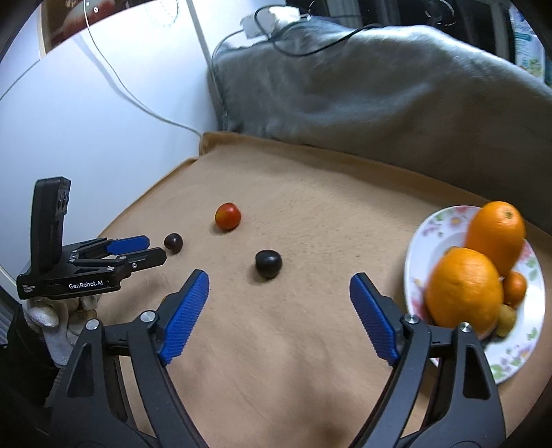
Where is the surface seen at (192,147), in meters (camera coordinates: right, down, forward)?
(-0.182, -0.152, 0.415)

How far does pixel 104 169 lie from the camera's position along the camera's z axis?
0.28 metres

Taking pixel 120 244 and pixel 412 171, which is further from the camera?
pixel 412 171

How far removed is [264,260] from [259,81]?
294 millimetres

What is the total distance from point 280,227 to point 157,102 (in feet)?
1.10

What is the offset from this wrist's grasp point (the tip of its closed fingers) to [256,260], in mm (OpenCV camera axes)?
(-21, 3, 68)

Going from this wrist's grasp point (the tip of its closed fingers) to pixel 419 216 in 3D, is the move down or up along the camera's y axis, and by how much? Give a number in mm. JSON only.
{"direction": "up", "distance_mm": 39}

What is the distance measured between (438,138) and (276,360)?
269mm

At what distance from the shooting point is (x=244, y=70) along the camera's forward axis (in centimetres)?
30.7

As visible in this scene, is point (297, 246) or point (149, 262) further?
point (297, 246)

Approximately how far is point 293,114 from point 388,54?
0.17m

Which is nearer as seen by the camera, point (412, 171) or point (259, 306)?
point (259, 306)

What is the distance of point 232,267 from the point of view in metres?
0.22

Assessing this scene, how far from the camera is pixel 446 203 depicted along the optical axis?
0.19m

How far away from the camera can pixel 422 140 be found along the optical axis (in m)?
0.19

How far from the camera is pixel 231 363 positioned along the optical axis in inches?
5.65

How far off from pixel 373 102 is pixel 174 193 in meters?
0.34

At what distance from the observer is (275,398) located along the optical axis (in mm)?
116

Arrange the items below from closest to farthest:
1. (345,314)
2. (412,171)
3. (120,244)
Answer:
(345,314)
(120,244)
(412,171)

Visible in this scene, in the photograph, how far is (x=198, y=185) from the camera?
346 millimetres

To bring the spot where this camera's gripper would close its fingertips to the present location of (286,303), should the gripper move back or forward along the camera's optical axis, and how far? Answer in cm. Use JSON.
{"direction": "forward", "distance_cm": 4.7}

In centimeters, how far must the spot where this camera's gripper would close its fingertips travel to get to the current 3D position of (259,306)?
6.8

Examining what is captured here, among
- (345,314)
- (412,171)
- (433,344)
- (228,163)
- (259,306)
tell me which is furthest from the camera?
(228,163)

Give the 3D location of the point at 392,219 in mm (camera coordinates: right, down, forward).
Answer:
(126, 1, 209)

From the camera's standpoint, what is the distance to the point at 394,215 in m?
0.21

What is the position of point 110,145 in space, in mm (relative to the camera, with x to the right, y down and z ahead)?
(-299, -130, 276)

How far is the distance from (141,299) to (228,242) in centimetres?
13.1
